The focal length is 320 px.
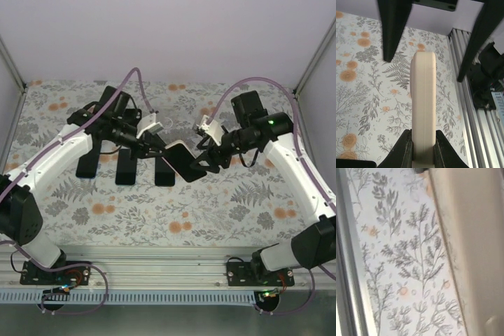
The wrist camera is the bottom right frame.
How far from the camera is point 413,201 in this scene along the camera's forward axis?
43.5 cm

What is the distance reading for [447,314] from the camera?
363mm

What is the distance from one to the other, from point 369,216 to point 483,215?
403 millimetres

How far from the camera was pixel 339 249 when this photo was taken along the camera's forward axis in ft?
1.509

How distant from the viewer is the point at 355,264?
0.440 metres

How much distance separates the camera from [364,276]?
42.9 cm

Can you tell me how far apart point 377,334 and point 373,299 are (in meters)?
0.043

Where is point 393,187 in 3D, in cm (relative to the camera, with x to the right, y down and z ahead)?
(-3.3, -8.8, 45.6)

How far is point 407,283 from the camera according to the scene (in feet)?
1.307

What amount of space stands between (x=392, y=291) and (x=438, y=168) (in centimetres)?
35.1

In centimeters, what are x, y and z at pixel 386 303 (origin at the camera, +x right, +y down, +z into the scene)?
(-3.8, 6.2, 40.2)

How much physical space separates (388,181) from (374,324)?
196 mm

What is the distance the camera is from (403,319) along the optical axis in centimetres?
38.5

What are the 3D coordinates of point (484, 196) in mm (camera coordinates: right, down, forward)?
(13, -11, 62)

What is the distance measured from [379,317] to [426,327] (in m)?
0.064

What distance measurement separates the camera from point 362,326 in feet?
1.332

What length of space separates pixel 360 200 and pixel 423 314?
191mm

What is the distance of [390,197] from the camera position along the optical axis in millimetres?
453
